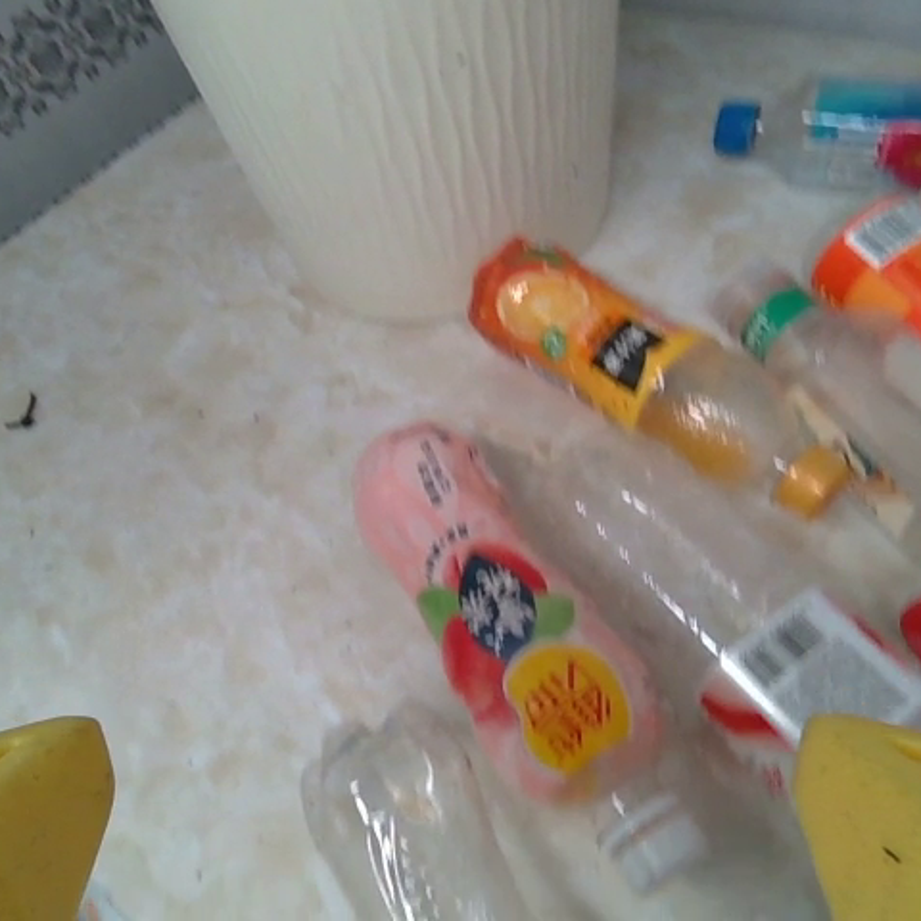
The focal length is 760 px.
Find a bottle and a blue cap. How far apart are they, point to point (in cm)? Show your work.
Bottle: at (841, 133), depth ≈ 43.3 cm
Blue cap: at (735, 135), depth ≈ 46.1 cm
Difference in the image plane ≈ 5.2 cm
Depth difference = 46.1 - 43.3 = 2.8 cm
Distance = √(difference in the image plane² + depth difference²) = √(5.2² + 2.8²) = 5.9 cm
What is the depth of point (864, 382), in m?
0.334
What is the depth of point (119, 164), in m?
0.651
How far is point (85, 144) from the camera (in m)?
0.698
